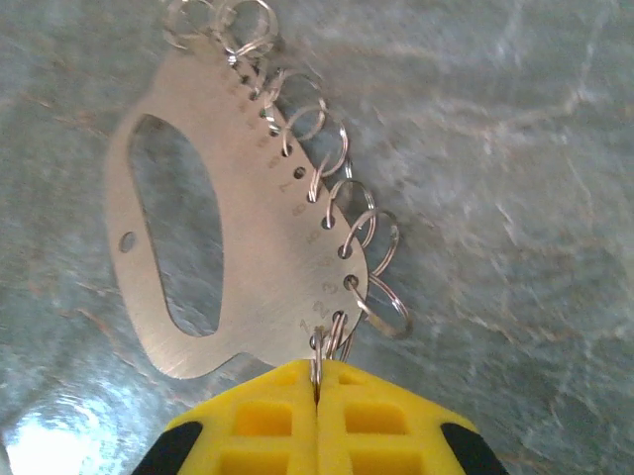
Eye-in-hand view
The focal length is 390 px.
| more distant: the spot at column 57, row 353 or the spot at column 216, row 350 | spot at column 57, row 353 |
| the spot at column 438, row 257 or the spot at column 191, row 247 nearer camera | spot at column 438, row 257 |
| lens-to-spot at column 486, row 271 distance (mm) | 107 |
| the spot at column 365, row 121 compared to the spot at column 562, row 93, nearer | spot at column 562, row 93 |
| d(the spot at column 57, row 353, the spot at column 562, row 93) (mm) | 247 |
